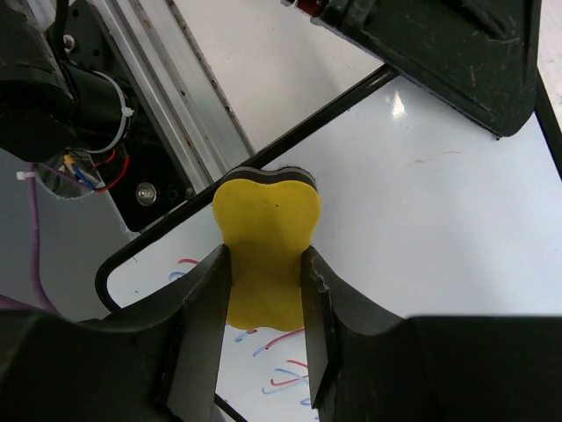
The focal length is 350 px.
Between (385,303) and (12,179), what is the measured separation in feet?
1.250

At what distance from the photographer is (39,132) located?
0.203 m

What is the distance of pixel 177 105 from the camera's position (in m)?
0.299

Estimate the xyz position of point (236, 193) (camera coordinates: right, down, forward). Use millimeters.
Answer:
(-16, -8, 126)

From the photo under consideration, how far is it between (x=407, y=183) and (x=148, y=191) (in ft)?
0.730

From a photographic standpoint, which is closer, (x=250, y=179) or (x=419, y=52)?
(x=419, y=52)

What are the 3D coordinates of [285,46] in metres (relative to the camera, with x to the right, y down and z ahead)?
(0.003, -0.125, 0.252)

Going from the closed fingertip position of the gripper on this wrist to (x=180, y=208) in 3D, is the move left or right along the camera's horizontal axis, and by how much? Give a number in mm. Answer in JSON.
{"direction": "left", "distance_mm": 40}

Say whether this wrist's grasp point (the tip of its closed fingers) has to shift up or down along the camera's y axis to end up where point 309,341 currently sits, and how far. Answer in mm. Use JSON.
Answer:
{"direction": "down", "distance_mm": 24}

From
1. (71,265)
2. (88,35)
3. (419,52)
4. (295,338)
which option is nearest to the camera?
(419,52)

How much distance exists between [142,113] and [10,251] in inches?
8.67

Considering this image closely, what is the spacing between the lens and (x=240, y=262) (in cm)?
14.0

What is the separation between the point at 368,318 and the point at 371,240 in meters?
0.085

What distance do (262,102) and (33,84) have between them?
0.144m

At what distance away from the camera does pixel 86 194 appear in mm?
318

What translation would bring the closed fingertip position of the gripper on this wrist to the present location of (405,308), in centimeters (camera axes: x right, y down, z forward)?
(6.7, 2.8, 1.7)

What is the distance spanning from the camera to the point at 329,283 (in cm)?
10.0

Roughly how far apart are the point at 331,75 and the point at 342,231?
14.1 cm

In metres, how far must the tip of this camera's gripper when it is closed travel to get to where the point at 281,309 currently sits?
0.025

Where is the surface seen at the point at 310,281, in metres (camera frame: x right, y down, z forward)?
(0.009, 0.020, 0.108)

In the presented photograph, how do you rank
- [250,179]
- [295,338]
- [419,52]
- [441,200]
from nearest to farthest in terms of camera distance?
[419,52], [250,179], [441,200], [295,338]

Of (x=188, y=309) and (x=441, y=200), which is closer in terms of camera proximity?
(x=188, y=309)

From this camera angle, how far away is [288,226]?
5.18 inches

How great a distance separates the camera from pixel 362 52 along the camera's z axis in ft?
0.780

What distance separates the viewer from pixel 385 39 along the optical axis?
0.099 meters

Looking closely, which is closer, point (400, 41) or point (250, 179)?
point (400, 41)

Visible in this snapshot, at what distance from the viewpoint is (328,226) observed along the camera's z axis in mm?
155
